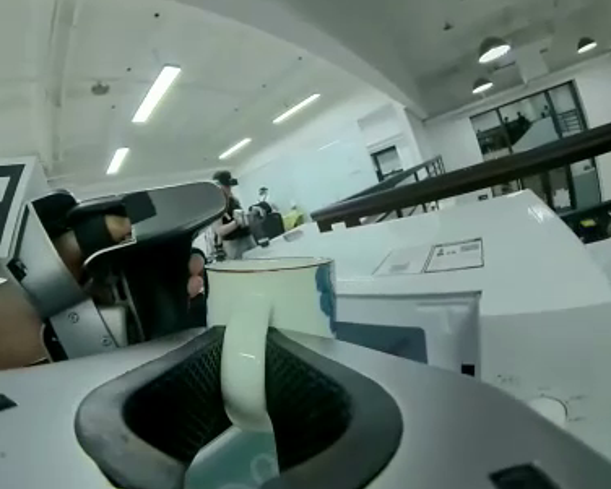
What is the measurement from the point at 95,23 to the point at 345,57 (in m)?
2.654

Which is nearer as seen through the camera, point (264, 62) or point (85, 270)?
point (85, 270)

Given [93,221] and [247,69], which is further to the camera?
[247,69]

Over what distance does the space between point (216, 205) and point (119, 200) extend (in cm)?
6.7

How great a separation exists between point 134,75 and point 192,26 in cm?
118.5

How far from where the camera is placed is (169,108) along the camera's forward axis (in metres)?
3.636

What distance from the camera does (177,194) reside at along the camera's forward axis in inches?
5.80

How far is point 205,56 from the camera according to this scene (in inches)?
107.64

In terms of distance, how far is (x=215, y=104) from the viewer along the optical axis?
13.914 ft

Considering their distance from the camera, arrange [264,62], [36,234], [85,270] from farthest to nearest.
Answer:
[264,62]
[85,270]
[36,234]

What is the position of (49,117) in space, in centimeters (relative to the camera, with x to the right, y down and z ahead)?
(-366.3, -175.1, 203.8)

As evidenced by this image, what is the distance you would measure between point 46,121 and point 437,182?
4651 mm

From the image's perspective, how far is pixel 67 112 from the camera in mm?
2338

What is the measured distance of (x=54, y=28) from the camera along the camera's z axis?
94.0 cm

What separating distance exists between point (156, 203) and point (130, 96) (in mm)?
4425

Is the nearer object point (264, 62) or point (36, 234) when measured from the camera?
point (36, 234)

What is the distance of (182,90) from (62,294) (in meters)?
4.540

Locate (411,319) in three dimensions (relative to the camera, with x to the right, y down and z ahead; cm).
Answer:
(7.8, 5.5, 17.8)

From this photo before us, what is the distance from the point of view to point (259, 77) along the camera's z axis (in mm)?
3911

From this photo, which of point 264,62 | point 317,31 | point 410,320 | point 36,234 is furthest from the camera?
point 264,62

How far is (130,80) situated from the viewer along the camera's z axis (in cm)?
243.3

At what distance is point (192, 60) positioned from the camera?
2.729 meters

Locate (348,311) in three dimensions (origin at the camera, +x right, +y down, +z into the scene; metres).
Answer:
(0.037, 0.057, 0.213)
